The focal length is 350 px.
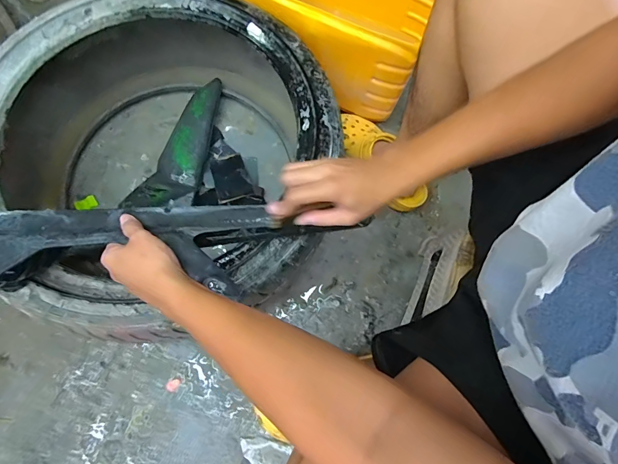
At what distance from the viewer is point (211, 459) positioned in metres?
0.59

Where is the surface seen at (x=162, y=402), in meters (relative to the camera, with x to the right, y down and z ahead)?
(-0.254, 0.294, 0.604)

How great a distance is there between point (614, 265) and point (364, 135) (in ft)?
1.90

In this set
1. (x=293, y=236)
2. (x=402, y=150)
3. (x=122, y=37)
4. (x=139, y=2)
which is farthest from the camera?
(x=122, y=37)

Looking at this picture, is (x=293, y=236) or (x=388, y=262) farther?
(x=388, y=262)

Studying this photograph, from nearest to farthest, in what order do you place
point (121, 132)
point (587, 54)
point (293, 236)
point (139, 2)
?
1. point (587, 54)
2. point (293, 236)
3. point (139, 2)
4. point (121, 132)

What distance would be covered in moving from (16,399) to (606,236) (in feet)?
2.75

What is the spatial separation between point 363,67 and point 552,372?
57.4cm

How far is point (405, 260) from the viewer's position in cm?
72.9

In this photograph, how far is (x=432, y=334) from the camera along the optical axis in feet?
1.38

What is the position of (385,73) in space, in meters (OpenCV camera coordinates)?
(0.136, -0.287, 0.640)

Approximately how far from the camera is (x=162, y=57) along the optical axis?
72.0 centimetres

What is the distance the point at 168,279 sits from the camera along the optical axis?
0.33 metres

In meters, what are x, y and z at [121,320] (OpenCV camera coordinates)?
(-0.237, 0.111, 0.434)

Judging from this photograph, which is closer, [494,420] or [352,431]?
[352,431]

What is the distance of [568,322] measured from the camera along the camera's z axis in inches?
8.85

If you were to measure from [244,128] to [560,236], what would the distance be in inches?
25.31

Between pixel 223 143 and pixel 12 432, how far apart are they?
64.8cm

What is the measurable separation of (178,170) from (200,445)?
0.50 metres

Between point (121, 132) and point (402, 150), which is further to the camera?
point (121, 132)

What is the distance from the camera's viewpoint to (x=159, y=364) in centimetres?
63.7

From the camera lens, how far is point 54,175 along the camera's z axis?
679 mm

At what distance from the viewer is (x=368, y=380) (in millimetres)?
245
